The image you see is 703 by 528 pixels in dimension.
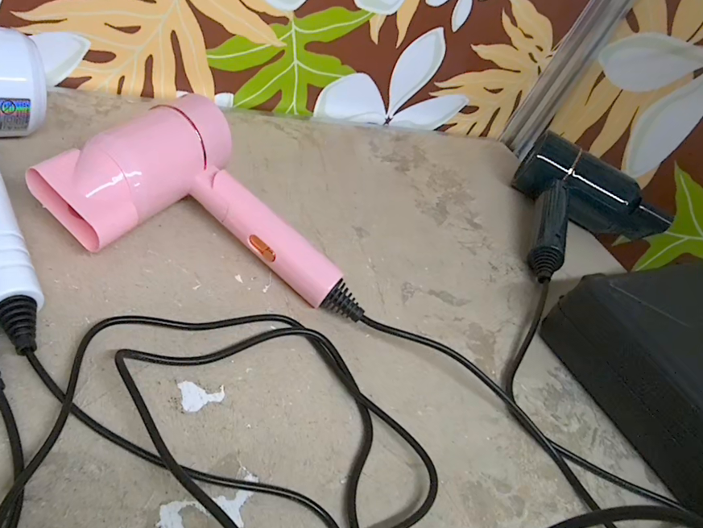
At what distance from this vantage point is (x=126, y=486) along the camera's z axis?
0.257 m

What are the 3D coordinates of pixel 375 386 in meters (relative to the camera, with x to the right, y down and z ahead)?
(0.014, 0.082, 0.392)

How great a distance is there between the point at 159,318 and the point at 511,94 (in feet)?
2.166

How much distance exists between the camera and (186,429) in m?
0.296

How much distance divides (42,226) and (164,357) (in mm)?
134

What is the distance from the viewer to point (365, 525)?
0.310 metres

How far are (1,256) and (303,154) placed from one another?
1.163ft

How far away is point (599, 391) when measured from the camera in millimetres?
484

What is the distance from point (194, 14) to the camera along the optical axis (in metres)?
0.544

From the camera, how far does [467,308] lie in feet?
1.668

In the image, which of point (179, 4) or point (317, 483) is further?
point (179, 4)

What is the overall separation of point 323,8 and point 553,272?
1.143 feet

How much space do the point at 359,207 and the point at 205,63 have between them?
22.4cm

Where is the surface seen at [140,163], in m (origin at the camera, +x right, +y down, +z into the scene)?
(-0.145, -0.065, 0.357)

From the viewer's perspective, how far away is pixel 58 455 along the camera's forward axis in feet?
0.820

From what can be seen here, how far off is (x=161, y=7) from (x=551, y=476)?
508mm

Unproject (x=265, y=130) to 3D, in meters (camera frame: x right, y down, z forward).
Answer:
(-0.096, -0.133, 0.587)

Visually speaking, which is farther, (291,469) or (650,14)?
(650,14)

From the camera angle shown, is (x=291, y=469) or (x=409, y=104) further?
(x=409, y=104)

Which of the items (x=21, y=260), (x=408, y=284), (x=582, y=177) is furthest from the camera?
(x=582, y=177)

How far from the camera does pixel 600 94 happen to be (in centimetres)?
81.9

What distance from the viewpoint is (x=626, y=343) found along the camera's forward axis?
467mm

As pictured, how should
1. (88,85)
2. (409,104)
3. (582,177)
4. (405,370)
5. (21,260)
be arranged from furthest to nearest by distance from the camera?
(409,104) > (582,177) > (88,85) > (405,370) > (21,260)
